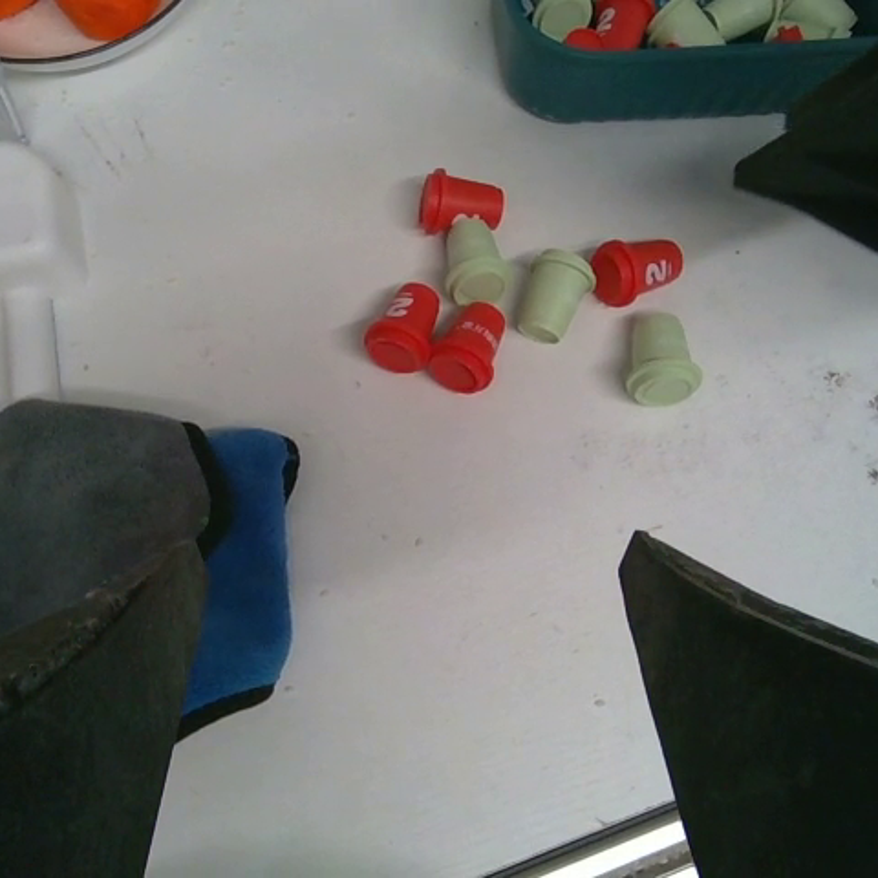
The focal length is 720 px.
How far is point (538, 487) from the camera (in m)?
0.376
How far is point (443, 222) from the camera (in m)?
0.405
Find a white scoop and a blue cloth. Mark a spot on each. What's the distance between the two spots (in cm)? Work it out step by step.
White scoop: at (10, 220), depth ≈ 37.9 cm
Blue cloth: at (246, 635), depth ≈ 32.0 cm
Difference across the image ≈ 24.6 cm
Depth difference = 37.9 − 32.0 = 5.9 cm
Total distance = √(difference across the image² + depth difference²) = √(24.6² + 5.9²) = 25.3 cm
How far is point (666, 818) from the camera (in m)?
0.327
